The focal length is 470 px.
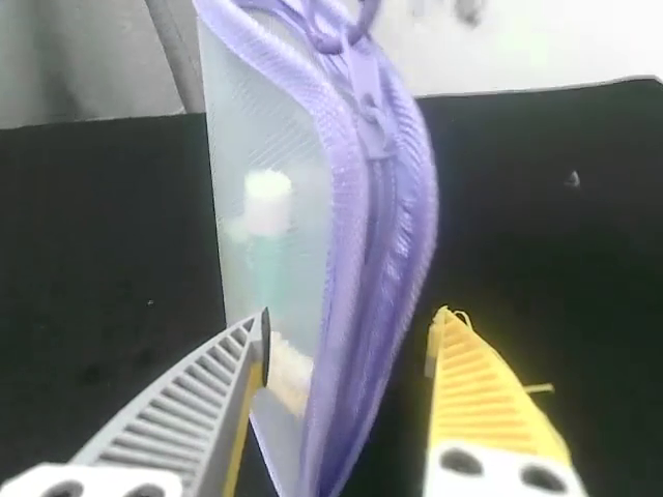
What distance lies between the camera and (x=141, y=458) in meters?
0.079

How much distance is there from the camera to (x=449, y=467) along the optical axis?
76mm

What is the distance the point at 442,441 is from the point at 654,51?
79.7 centimetres

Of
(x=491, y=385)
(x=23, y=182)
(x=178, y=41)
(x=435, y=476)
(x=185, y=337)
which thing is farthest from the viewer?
(x=178, y=41)

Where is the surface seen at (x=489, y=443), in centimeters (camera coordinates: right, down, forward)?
(3.0, 3.5, 8.3)

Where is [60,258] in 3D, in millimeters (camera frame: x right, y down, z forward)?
(-191, 12, 349)

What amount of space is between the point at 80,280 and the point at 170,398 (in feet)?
0.918

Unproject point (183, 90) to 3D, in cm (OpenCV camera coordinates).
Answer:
(-16.1, -17.9, 56.0)

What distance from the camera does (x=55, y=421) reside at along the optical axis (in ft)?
0.860

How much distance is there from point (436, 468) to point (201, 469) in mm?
38

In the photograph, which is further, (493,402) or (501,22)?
(501,22)

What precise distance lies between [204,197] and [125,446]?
34.7cm

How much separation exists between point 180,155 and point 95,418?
26.1 centimetres

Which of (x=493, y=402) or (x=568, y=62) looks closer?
(x=493, y=402)

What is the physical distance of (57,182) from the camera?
1.343 ft

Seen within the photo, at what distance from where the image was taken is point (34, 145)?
0.443 metres

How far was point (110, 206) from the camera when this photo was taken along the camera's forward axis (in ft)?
1.291

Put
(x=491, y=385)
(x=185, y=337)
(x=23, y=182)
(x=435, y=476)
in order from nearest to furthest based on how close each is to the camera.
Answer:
(x=435, y=476), (x=491, y=385), (x=185, y=337), (x=23, y=182)

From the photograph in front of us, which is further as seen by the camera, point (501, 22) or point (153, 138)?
point (501, 22)

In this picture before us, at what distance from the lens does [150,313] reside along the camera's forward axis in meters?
0.320

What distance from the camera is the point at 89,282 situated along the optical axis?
0.335 meters

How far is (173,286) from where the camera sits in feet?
1.112

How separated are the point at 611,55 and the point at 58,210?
2.495 ft
